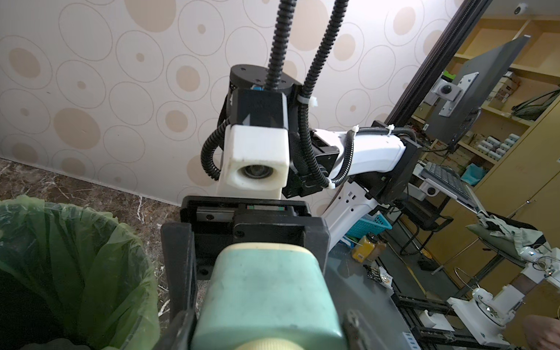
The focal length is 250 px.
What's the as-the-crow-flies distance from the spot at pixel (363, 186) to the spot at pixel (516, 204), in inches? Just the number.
134.2
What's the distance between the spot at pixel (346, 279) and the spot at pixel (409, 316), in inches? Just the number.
9.2
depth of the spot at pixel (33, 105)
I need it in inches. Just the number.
22.6
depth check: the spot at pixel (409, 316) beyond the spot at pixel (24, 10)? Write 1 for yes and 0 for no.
1
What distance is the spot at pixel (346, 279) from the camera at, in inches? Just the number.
31.7
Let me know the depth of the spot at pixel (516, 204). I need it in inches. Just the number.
112.2
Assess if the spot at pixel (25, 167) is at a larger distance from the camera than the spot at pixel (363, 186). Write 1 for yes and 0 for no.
1
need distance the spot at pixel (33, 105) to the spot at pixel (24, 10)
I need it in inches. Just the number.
7.6
